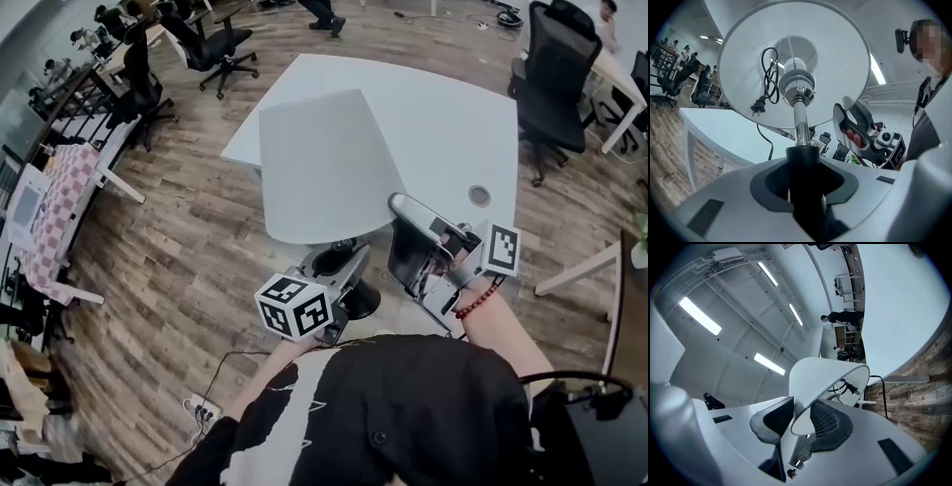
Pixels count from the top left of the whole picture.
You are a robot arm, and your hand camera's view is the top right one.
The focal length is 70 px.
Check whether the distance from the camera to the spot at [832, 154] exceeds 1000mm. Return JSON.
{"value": true}
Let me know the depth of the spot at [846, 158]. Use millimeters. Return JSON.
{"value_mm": 2532}
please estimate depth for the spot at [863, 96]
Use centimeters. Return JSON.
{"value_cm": 230.1}
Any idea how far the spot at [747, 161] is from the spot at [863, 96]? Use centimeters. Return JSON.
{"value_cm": 358.5}
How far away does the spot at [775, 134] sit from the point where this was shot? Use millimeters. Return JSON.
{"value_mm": 780}
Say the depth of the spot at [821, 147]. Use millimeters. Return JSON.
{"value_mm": 2385}
